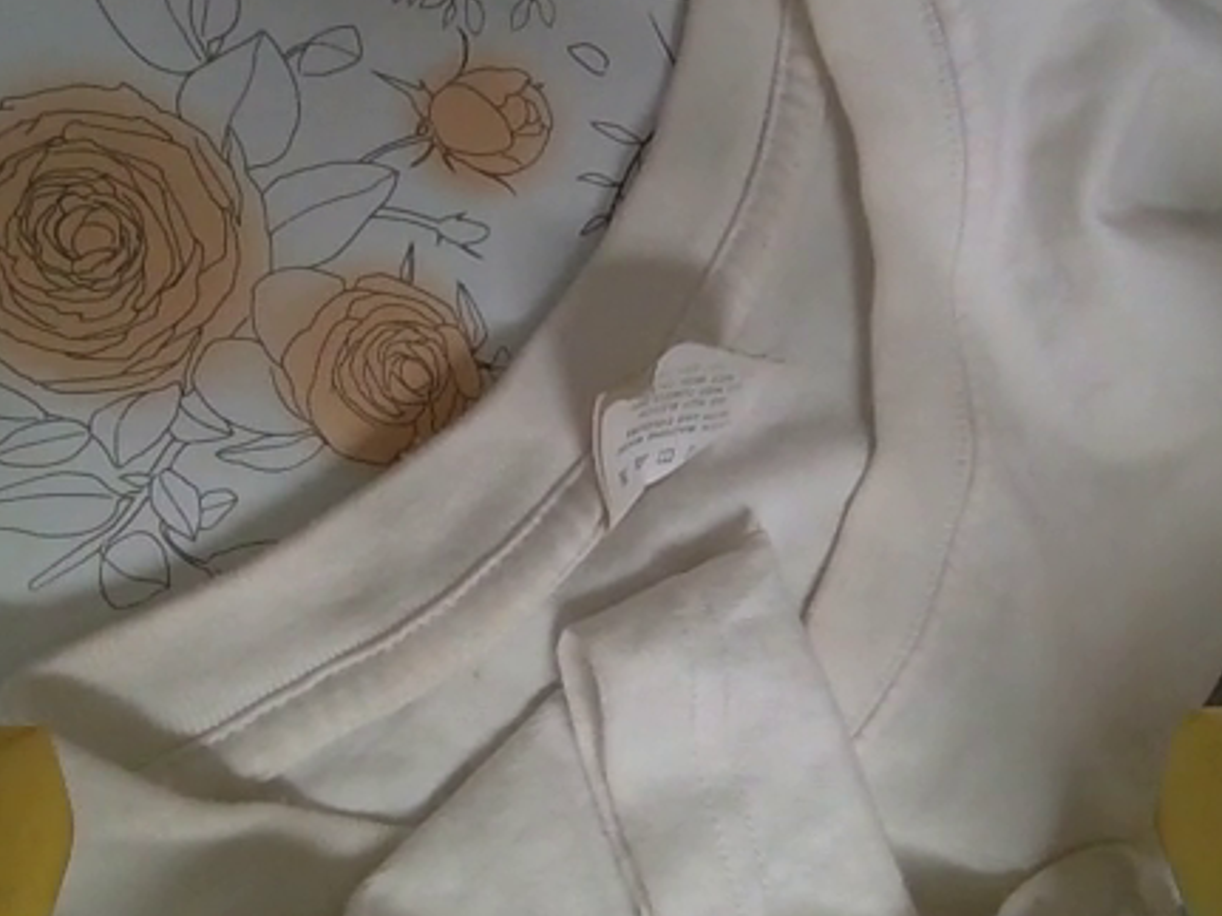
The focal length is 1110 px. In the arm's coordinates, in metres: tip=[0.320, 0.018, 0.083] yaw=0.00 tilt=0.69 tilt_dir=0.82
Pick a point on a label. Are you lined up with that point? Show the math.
Label: at (667, 426)
Spot straight below the gripper: (368, 628)
Error right in the picture ≈ 0.048 m
Error up in the picture ≈ 0.027 m
Picture right, in the arm's axes = (cos(yaw), sin(yaw)) = (cos(0.00), sin(0.00)) = (1.000, 0.000)
Picture up, in the arm's axes = (-sin(yaw), cos(yaw)) = (0.000, 1.000)
Move = error right × picture right + error up × picture up = 0.048 × (1.000, 0.000) + 0.027 × (0.000, 1.000) = (0.048, 0.027) m
Target = tip + move = (0.320, 0.018) + (0.048, 0.027) = (0.368, 0.045) m
Distance to move = √(0.048² + 0.027²) = 0.055 m
Lined up (within 0.02 m)? 0.055 ≥ 0.02, so no
